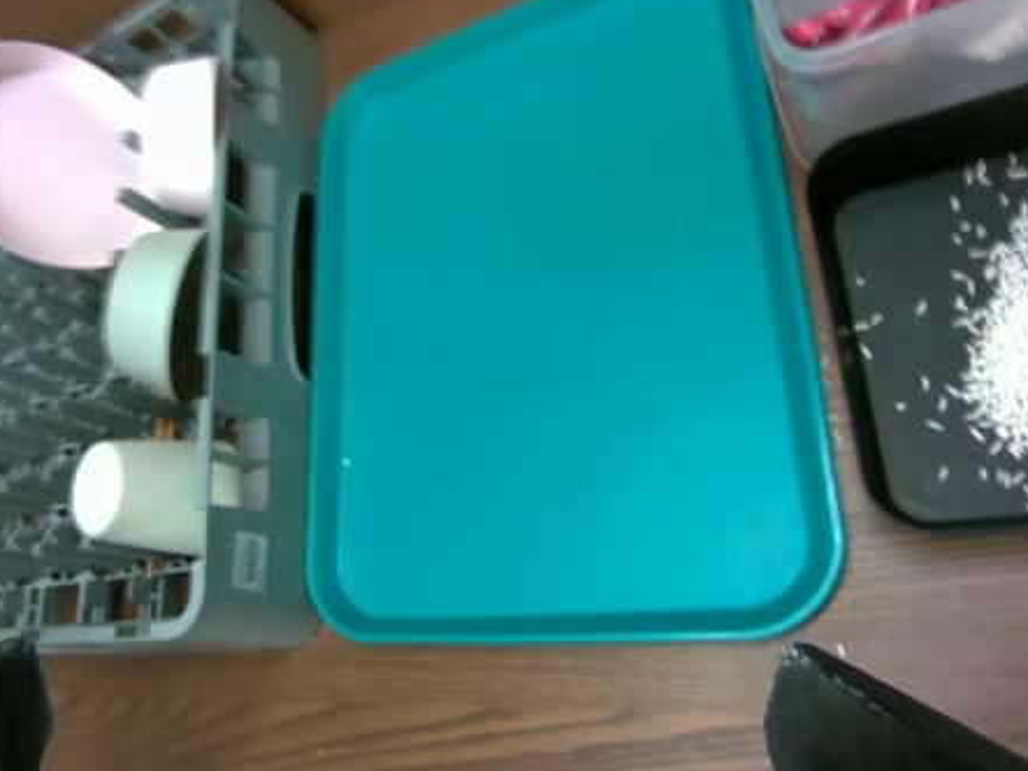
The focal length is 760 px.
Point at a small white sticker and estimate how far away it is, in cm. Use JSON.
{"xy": [249, 563], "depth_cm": 44.1}
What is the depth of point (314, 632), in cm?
48.8
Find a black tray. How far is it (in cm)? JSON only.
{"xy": [892, 173], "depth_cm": 36.3}
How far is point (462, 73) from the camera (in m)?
0.538
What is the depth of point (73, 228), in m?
0.563
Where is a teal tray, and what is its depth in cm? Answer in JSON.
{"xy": [574, 470], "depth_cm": 42.0}
